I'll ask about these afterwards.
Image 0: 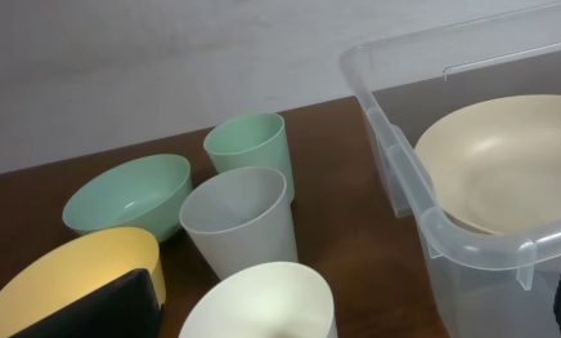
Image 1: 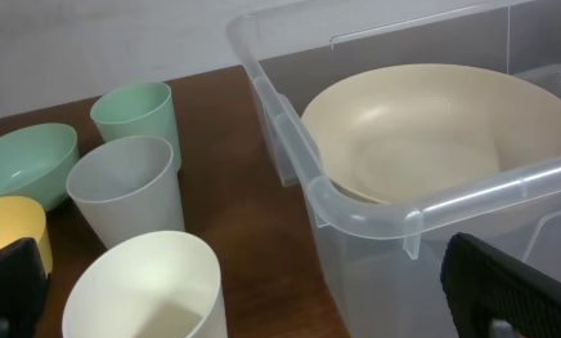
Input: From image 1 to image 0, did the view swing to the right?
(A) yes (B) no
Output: (B)
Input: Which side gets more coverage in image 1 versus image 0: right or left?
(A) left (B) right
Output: (B)
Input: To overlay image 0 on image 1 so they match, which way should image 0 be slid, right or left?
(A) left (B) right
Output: (A)
